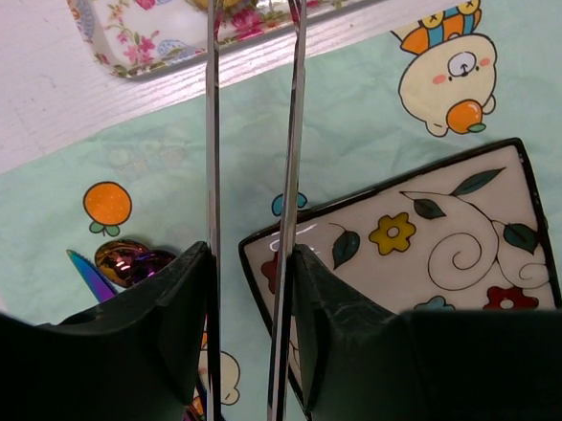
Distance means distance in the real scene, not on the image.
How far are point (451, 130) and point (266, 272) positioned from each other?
6.60 inches

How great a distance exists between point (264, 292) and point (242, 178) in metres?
0.085

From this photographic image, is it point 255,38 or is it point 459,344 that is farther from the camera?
point 255,38

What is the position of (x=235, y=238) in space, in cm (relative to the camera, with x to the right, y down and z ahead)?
(-3.5, 2.1, 28.1)

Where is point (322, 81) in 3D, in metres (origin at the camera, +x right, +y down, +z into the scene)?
(0.028, -0.089, 0.259)

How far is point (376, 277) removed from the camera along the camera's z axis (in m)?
0.289

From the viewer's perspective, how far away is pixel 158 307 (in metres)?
0.081

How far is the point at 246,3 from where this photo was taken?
242 millimetres

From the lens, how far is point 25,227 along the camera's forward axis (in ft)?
0.877

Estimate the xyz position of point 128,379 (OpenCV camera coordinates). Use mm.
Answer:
(-25, 28, 61)

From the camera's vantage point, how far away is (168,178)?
0.267m

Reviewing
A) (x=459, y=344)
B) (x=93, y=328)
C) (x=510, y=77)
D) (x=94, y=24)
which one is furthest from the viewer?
(x=510, y=77)

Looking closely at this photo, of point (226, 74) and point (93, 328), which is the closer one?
point (93, 328)

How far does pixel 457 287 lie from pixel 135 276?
0.791ft

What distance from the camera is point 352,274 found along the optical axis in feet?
0.939

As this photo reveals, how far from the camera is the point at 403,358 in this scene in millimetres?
38

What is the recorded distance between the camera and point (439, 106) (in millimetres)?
270

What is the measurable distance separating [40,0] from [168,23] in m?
0.083

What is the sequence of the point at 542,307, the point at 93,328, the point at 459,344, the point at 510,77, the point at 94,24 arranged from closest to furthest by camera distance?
the point at 459,344
the point at 93,328
the point at 94,24
the point at 510,77
the point at 542,307

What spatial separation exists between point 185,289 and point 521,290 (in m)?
0.291

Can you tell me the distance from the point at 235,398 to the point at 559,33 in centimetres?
36.7

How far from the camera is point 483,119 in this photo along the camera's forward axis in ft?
0.899
